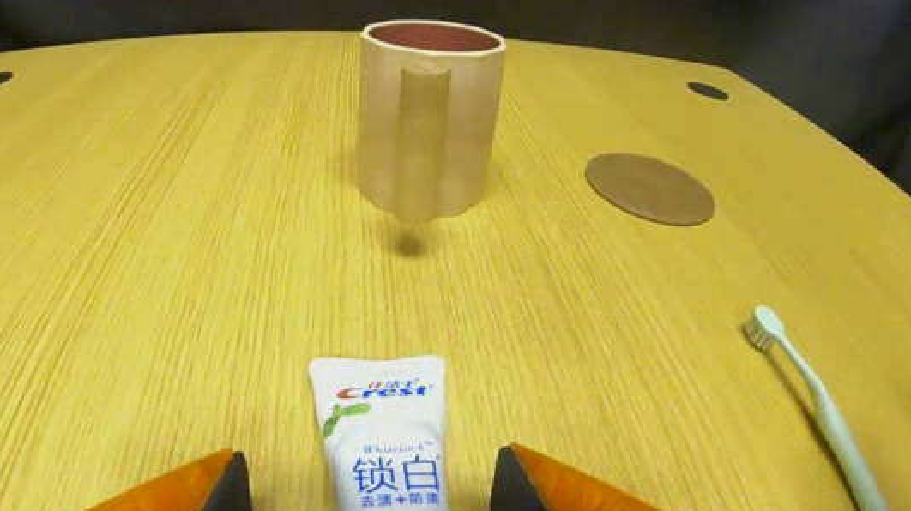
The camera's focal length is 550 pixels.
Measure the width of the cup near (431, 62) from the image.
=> 6.8 cm
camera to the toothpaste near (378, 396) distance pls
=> 18.1 cm
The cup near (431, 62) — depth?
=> 23.3 cm
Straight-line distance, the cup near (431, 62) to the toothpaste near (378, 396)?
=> 16.2 cm
